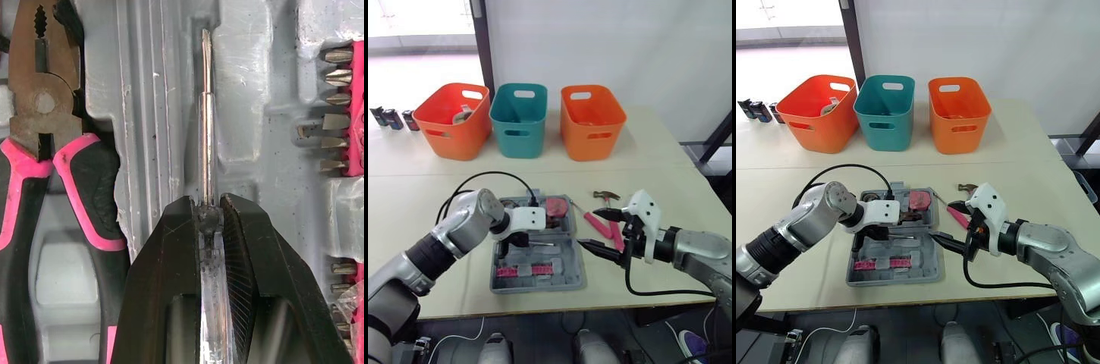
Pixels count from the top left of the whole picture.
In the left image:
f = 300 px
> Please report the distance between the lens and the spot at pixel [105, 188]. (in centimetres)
10.8 cm
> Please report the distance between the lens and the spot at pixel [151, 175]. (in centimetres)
10.6 cm
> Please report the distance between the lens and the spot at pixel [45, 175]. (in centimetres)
11.2 cm
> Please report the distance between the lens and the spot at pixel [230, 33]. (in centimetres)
10.5 cm
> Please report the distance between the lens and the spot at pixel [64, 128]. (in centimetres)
10.7 cm
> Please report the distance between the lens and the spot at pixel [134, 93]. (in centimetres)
10.5 cm
